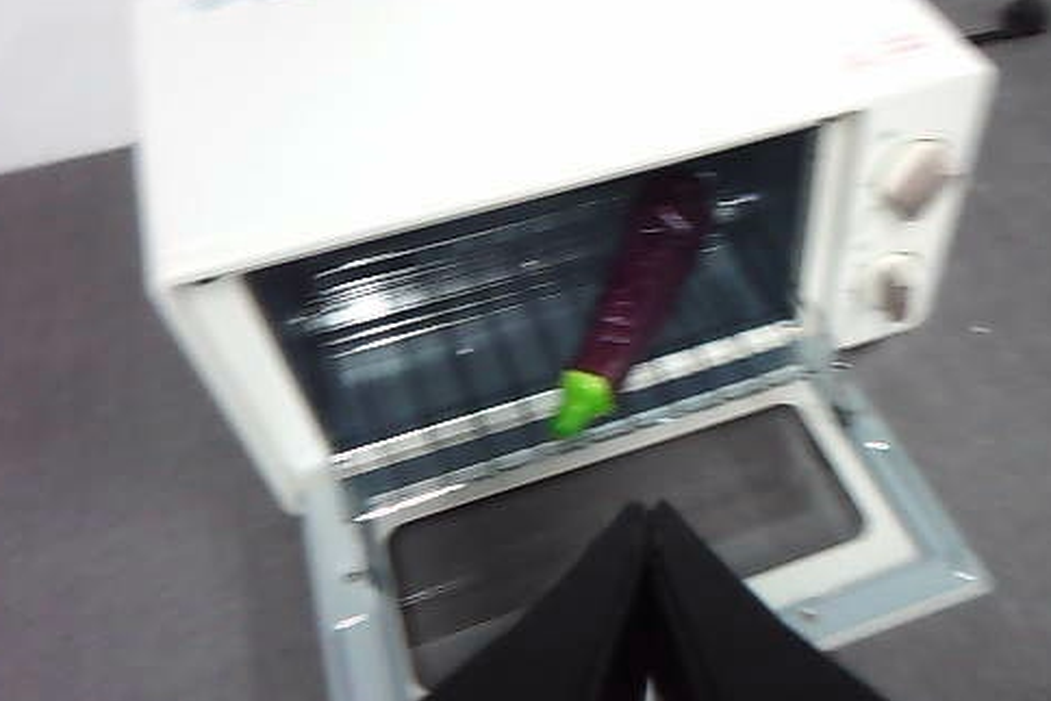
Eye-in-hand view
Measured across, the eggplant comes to 3 cm.
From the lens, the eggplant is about 49 cm away.
